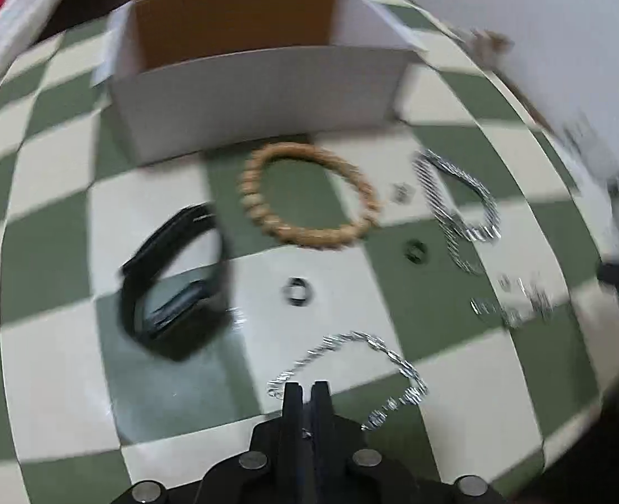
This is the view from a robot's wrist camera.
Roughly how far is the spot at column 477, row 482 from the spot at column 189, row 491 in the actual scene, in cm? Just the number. 6.8
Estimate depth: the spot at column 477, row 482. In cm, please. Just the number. 5.8
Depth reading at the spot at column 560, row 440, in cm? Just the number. 14.8
